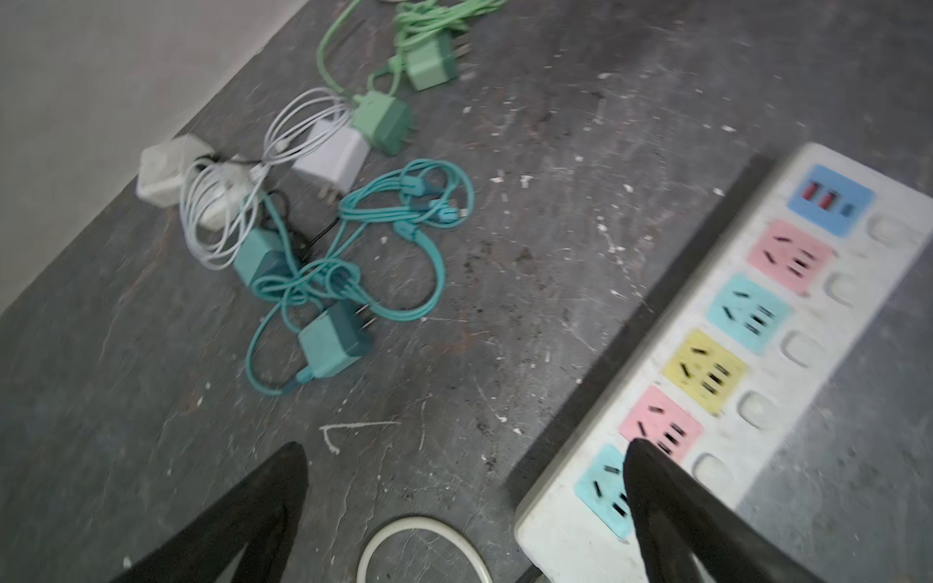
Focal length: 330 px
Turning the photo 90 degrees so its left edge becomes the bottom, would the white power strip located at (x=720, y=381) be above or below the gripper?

Above

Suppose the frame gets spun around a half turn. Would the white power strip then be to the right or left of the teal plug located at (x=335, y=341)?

Left

